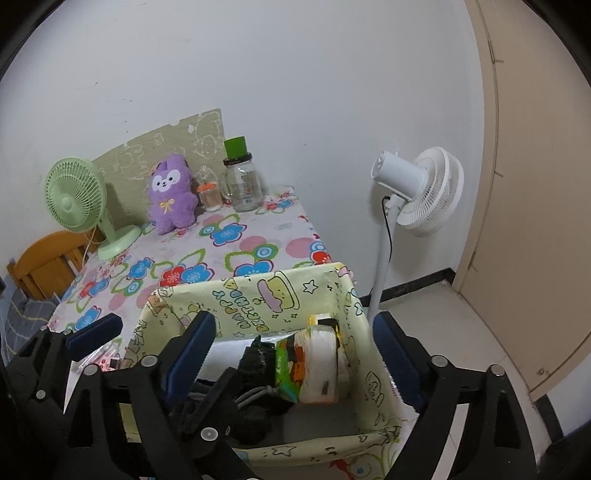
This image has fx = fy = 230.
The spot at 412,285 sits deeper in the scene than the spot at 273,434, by ninety-six centimetres.
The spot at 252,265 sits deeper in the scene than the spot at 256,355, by eighteen centimetres.
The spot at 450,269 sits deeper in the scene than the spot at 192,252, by sixty-six centimetres.
